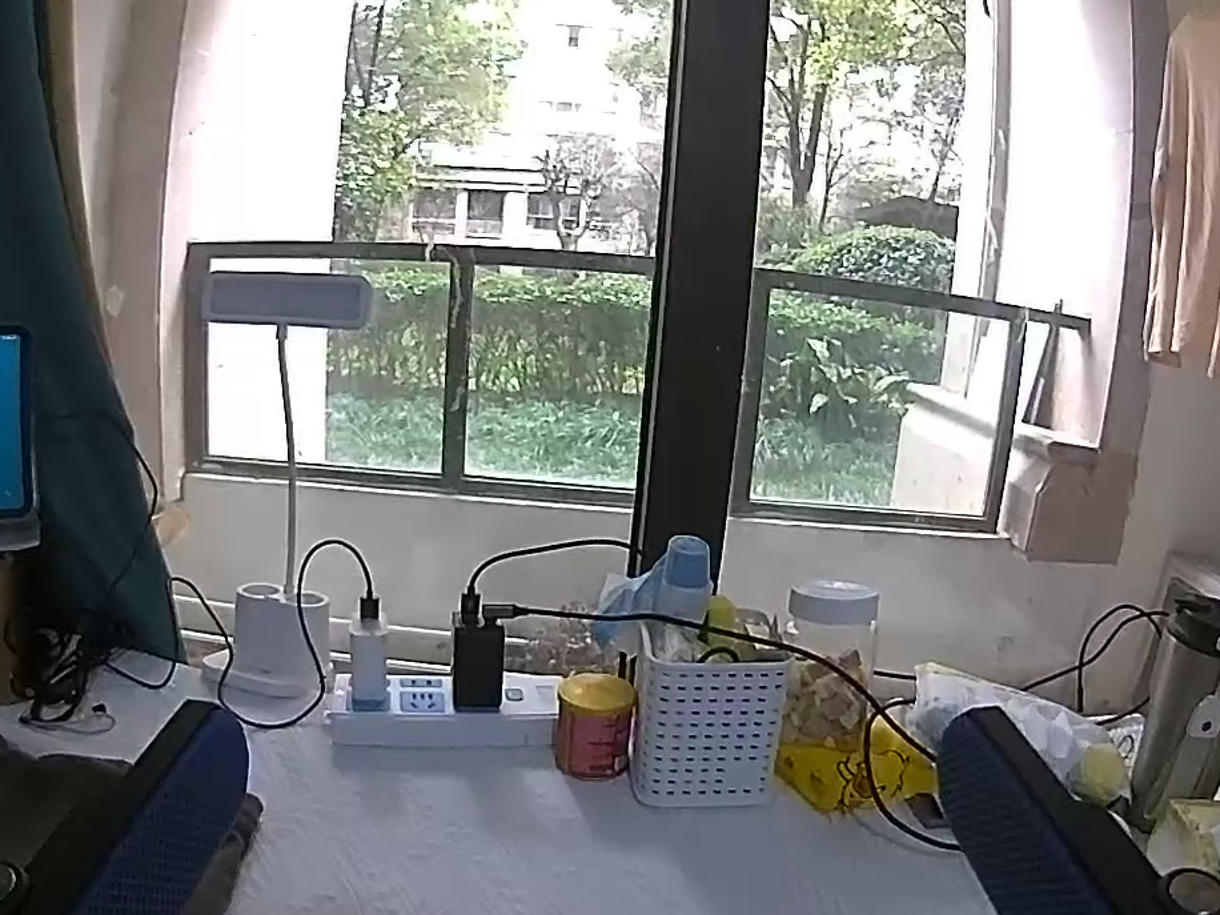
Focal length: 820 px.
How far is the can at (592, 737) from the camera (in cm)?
56.7
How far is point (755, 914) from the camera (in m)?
0.397
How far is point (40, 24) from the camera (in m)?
0.475
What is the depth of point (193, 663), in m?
0.667
